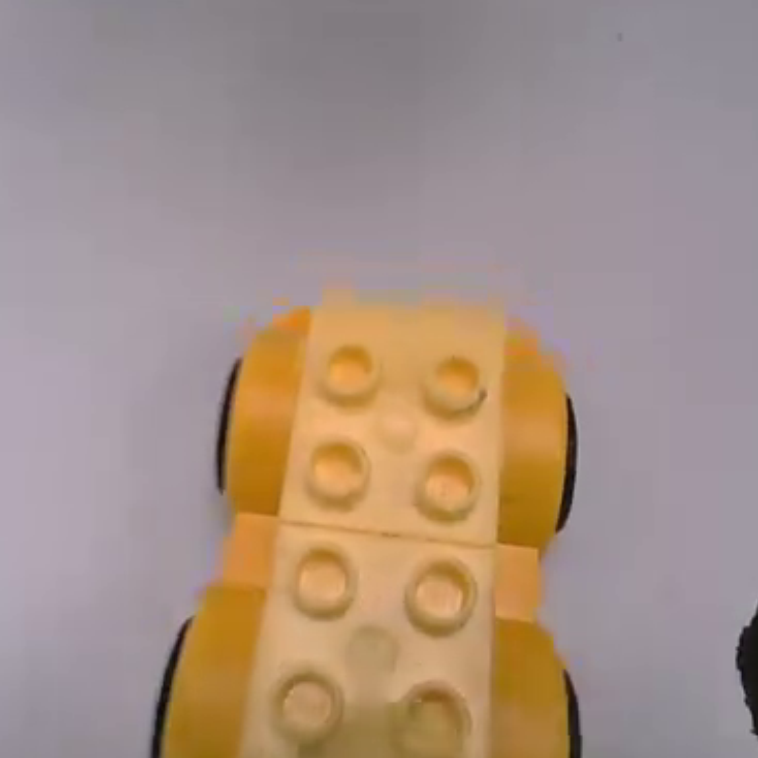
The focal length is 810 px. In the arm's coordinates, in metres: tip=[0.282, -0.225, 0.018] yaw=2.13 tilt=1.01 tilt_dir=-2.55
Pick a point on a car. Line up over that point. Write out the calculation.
Car: pixel (395, 569)
Going straight down, the gripper lands at: (351, 666)
Error right in the picture ≈ 0.007 m
Error up in the picture ≈ 0.013 m
Picture right, in the arm's axes = (cos(yaw), sin(yaw)) = (cos(2.13), sin(2.13)) = (-0.531, 0.848)
Picture up, in the arm's axes = (-sin(yaw), cos(yaw)) = (-0.848, -0.531)
Move = error right × picture right + error up × picture up = 0.007 × (-0.531, 0.848) + 0.013 × (-0.848, -0.531) = (-0.015, -0.001) m
Target = tip + move = (0.282, -0.225) + (-0.015, -0.001) = (0.267, -0.226) m
Distance to move = √((-0.015)² + (-0.001)²) = 0.015 m
Lined up already (within 0.02 m)? 0.015 < 0.02, so yes
